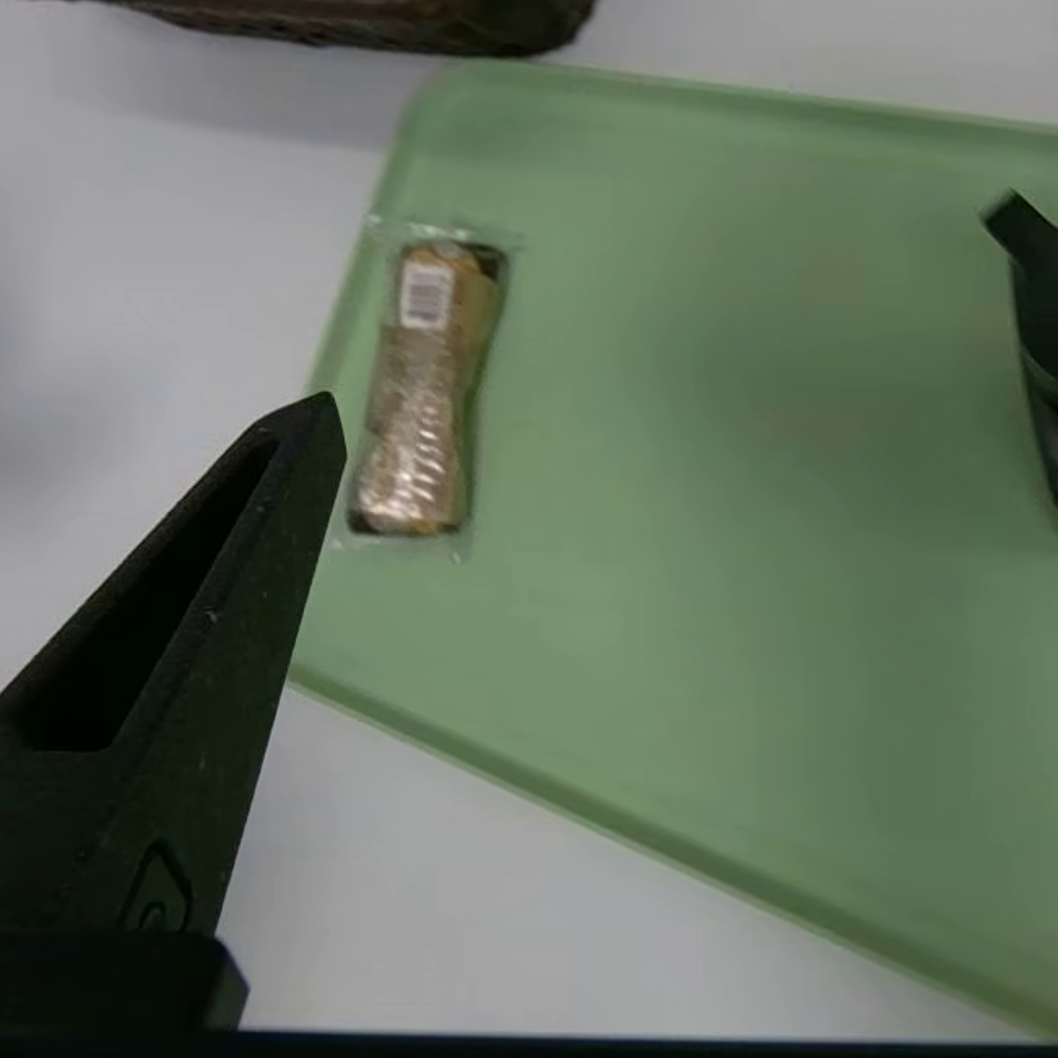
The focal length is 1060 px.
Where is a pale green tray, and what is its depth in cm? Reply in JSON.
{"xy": [769, 641], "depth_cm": 35.6}
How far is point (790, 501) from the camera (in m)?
0.362
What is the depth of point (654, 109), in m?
0.411
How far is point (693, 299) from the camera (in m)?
0.390
